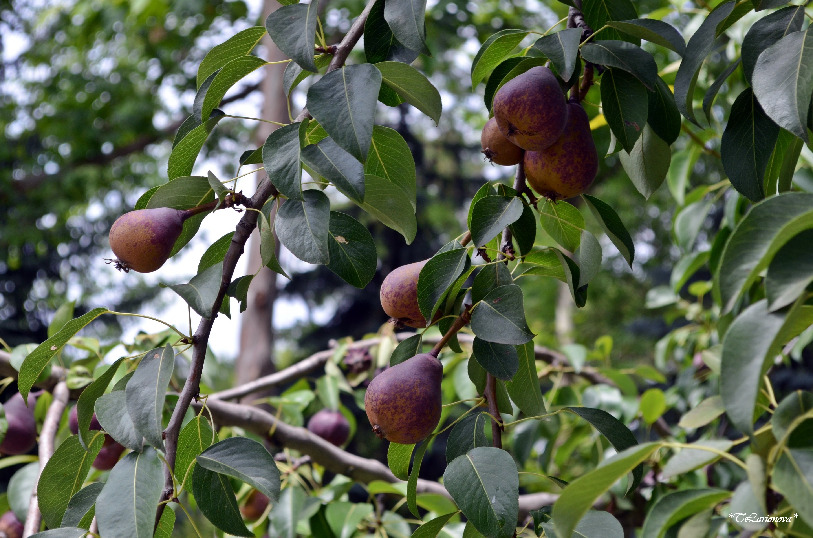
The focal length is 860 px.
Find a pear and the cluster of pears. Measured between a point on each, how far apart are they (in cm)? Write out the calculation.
Pear: at (565, 159), depth: about 62.5 cm
Cluster of pears: at (408, 379), depth: about 60.2 cm
Difference across the image: about 19.3 cm
Depth difference = 62.5 - 60.2 = 2.3 cm
Straight-line distance = sqrt(difference across the image^2 + depth difference^2) = sqrt(19.3^2 + 2.3^2) = 19.4 cm
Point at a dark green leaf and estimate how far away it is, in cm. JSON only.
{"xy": [150, 393], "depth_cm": 56.5}
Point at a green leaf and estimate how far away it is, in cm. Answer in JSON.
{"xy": [748, 145], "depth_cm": 63.2}
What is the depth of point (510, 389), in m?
0.67
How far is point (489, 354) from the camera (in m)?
0.61
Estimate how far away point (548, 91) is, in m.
0.60
